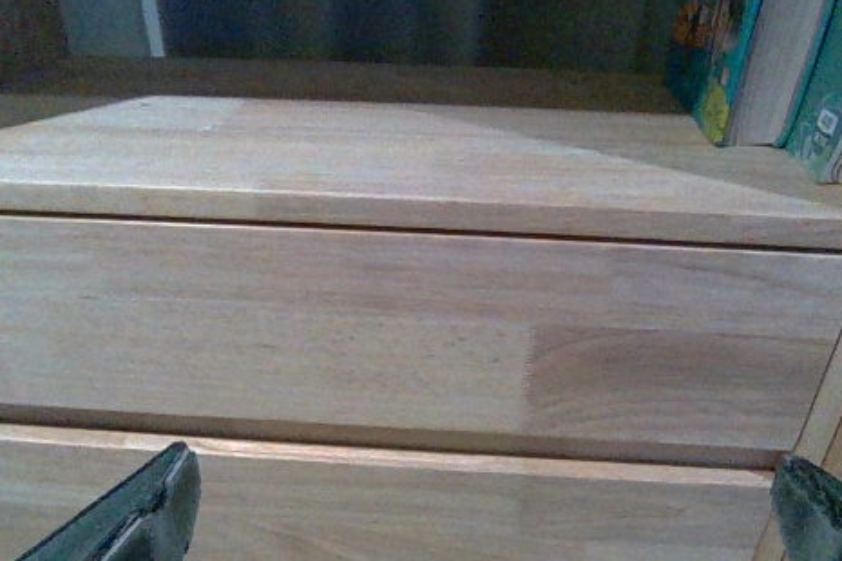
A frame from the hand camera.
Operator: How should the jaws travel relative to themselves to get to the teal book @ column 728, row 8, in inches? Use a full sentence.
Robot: The move that takes the tool tip to the teal book @ column 728, row 8, in its own frame, is 7.2 inches right, 0.7 inches up and 15.9 inches forward.
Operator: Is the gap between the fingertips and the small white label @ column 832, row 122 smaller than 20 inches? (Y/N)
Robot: Y
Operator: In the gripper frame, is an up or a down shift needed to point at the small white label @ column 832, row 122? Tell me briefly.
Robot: Go down.
